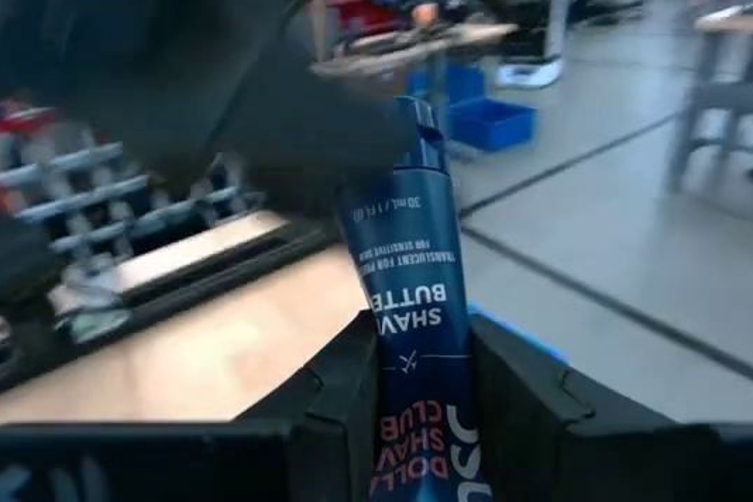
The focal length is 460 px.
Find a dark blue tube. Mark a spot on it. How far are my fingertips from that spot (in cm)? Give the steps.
Where the fingertips would meet: pixel (417, 329), depth: about 10.9 cm
Dark blue tube: pixel (396, 210), depth: about 8.8 cm
Ahead = object depth - fingertip depth = 8.8 - 10.9 = -2.1 cm
Right of the fingertips: about -0.6 cm
Down from the fingertips: about -2.6 cm
Distance = sqrt(ahead^2 + right^2 + down^2) = sqrt((-2.1)^2 + (-0.6)^2 + (-2.6)^2) = 3.4 cm
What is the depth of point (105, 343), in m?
0.517
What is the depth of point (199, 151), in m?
0.087
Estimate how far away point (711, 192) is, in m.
2.303
